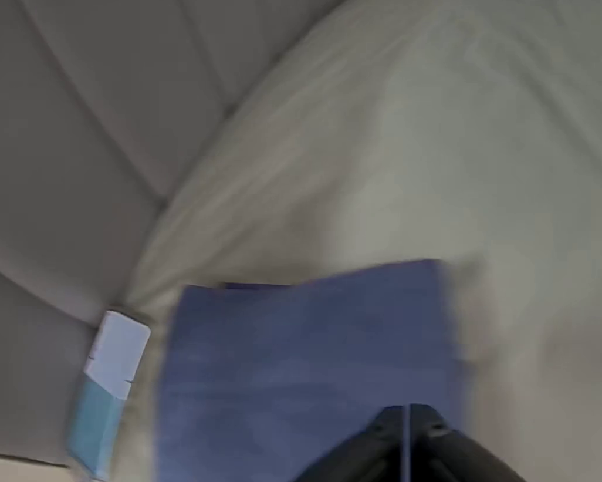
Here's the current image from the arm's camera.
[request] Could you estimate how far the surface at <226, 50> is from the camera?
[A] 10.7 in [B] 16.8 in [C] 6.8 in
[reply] [B] 16.8 in
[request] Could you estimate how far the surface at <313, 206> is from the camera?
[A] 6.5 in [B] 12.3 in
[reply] [B] 12.3 in
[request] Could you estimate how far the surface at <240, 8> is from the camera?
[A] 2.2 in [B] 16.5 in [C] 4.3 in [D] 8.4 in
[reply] [B] 16.5 in
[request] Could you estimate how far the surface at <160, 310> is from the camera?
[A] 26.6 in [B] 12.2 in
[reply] [B] 12.2 in
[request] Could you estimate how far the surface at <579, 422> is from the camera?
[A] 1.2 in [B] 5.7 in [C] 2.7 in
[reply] [B] 5.7 in
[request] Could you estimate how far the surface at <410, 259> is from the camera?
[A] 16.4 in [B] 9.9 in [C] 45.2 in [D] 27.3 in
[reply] [B] 9.9 in
